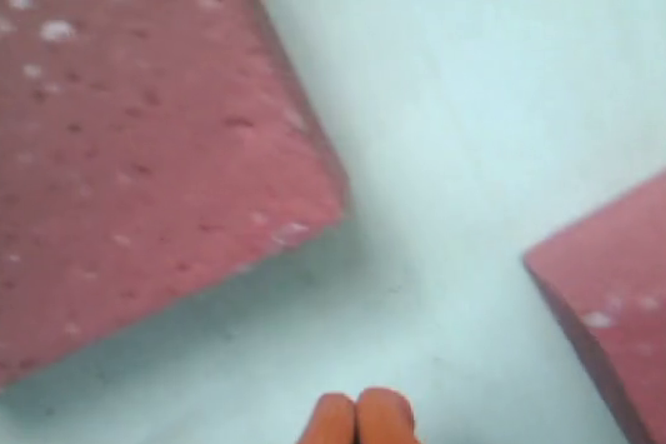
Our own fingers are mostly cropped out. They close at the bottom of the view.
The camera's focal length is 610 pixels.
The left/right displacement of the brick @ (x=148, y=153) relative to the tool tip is 3.3 centimeters left.
